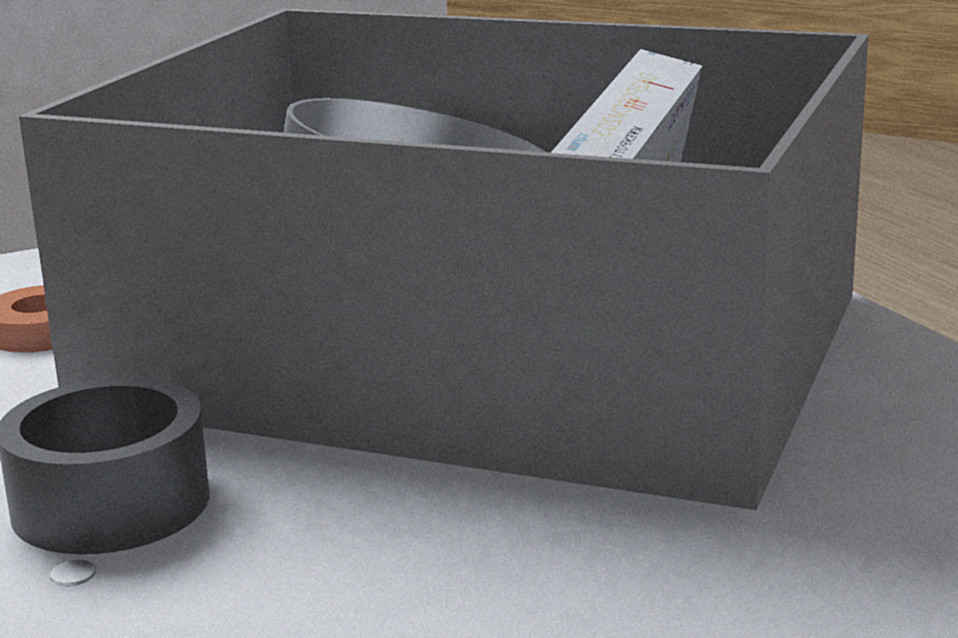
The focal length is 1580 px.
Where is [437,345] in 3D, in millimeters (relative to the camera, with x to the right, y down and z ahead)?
(-21, 13, 793)

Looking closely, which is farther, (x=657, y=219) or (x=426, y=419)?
(x=426, y=419)

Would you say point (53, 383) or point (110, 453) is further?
point (53, 383)

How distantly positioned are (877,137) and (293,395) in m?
3.434

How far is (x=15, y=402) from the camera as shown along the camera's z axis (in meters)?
0.907

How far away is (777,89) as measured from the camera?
38.70 inches

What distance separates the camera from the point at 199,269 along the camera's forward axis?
2.722 feet

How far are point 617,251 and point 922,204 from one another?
9.650 feet

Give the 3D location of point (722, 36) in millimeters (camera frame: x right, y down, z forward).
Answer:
(152, -177, 983)

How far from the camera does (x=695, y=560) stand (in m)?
0.720

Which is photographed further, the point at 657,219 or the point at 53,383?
the point at 53,383

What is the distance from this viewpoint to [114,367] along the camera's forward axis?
2.870 ft

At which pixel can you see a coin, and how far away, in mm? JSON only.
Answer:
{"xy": [73, 572], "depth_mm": 724}

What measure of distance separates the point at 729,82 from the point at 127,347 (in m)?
0.408

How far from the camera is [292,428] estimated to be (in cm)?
84.5

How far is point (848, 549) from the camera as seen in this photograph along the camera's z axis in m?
0.725

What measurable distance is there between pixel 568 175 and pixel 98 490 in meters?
0.263

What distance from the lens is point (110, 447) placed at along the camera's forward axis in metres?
0.818
